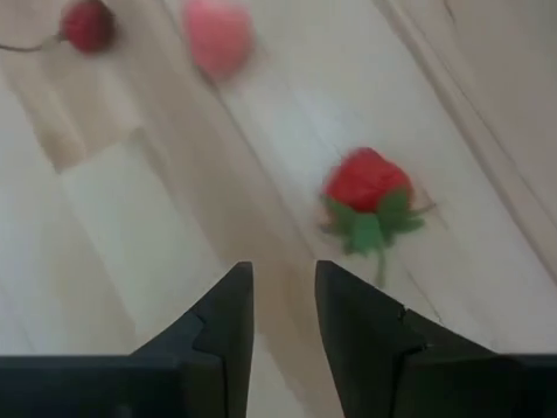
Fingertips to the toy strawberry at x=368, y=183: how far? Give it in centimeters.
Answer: 5.5
